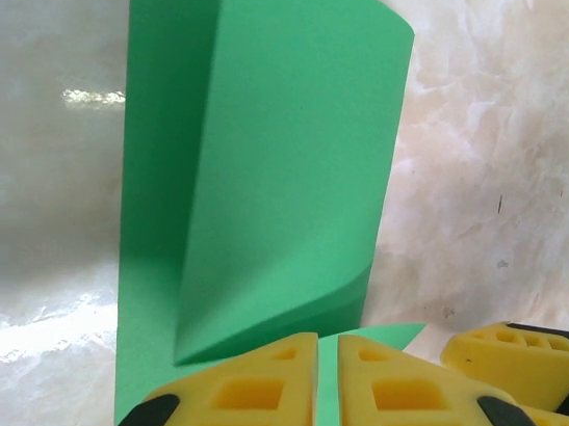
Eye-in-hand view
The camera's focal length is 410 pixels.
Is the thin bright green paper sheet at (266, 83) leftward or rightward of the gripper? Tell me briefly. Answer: Looks like left.
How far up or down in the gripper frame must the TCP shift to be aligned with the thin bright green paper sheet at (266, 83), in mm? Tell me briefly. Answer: About 51 millimetres up.
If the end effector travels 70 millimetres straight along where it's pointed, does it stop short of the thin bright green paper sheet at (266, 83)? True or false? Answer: false
